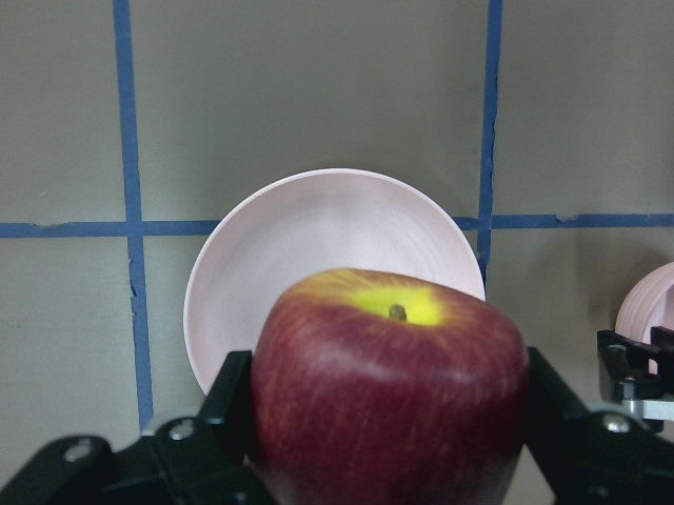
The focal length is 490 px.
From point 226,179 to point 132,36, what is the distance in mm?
104

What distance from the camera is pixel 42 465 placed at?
0.092 meters

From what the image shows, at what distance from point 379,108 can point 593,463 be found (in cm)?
27.9

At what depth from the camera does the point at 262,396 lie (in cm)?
11.8

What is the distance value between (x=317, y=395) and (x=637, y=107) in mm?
350

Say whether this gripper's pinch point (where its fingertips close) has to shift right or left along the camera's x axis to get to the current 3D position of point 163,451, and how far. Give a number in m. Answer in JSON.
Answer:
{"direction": "left", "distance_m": 0.047}

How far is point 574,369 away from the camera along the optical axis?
1.228ft

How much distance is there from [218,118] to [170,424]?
0.251 meters

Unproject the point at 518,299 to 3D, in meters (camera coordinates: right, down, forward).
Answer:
(0.126, 0.036, 0.360)

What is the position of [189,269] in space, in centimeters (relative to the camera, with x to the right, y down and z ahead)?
(-10.5, 1.3, 33.0)

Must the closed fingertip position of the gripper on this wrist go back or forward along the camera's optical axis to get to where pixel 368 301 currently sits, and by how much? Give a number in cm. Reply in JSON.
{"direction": "back", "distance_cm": 2.8}

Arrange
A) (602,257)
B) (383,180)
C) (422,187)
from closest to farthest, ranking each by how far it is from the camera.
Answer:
(383,180)
(422,187)
(602,257)

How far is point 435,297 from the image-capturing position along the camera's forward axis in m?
0.139

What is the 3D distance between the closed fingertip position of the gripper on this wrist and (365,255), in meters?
0.182

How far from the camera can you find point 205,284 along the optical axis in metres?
0.313

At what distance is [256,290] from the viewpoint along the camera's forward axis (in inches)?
13.07

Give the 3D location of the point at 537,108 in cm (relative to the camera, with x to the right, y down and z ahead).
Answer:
(13.3, -9.8, 34.1)

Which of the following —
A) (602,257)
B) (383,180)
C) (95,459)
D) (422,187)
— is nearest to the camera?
(95,459)

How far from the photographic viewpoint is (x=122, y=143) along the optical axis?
313 mm

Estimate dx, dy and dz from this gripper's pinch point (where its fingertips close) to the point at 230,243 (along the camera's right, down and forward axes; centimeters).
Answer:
(-8.5, -4.3, 15.3)

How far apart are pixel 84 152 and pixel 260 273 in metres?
0.135

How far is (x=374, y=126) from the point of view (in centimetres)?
33.0

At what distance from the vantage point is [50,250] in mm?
318

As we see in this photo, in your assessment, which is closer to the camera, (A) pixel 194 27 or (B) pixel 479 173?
(A) pixel 194 27

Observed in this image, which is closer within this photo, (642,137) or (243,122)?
(243,122)
